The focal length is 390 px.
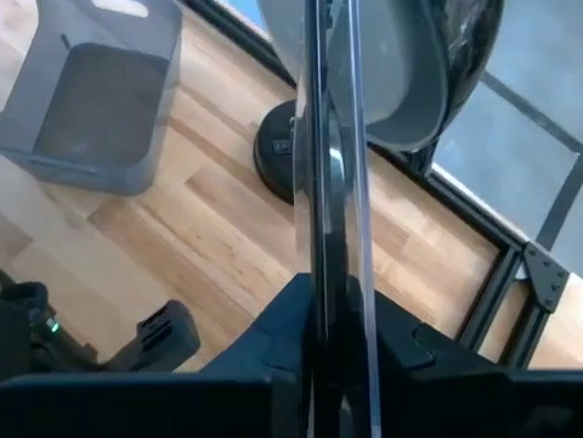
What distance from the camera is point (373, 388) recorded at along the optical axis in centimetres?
6.6

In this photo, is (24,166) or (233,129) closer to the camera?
(24,166)

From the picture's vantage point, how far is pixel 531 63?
5.960 feet

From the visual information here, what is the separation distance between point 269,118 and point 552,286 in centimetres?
37.0

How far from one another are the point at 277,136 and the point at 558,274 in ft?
1.170

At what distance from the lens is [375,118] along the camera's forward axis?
0.182 meters

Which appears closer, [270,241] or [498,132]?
[270,241]

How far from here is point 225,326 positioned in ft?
1.236

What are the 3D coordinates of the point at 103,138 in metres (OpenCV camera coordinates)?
(-0.199, -0.085, 0.412)

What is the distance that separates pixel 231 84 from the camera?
0.467 meters

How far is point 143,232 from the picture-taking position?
0.390m

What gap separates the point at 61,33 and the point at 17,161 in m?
0.166

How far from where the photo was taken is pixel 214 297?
38.4 centimetres

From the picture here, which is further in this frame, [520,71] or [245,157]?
[520,71]

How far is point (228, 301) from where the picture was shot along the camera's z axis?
38.6cm

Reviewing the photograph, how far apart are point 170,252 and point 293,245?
0.412ft

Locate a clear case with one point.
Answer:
(332, 135)

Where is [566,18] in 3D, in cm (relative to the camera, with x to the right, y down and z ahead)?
(137.7, -100.0, 197.1)
